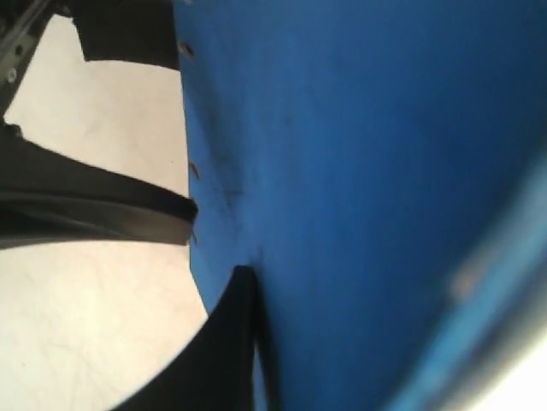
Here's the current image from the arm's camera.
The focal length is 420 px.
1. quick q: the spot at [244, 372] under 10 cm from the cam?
Yes
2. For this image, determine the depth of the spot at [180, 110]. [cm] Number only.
20.0
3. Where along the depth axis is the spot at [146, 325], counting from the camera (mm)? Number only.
222
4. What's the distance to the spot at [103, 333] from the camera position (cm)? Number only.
24.0
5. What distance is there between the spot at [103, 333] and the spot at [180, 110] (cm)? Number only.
13.5
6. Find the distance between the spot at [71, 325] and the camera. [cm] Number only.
25.4
